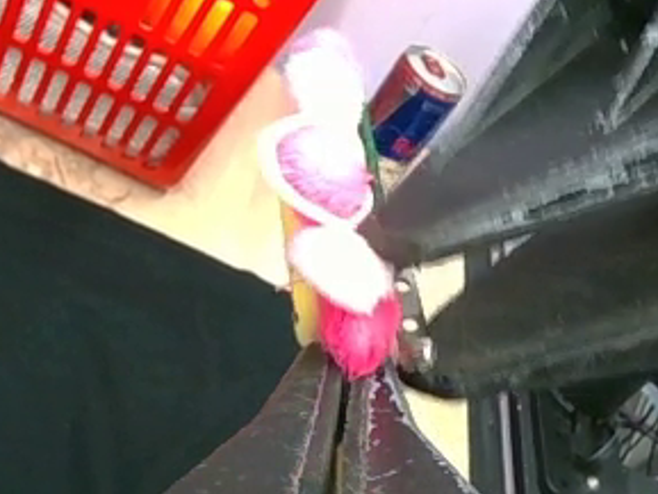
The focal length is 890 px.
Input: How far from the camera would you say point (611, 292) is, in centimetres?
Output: 13.3 cm.
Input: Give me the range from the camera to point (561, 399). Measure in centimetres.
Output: 63.2 cm.
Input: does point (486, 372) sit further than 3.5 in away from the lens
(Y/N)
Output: Y.
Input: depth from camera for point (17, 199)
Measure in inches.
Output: 21.0 in.
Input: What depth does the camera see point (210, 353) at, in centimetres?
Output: 52.2 cm.
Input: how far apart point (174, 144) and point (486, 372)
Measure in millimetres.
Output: 460 mm.
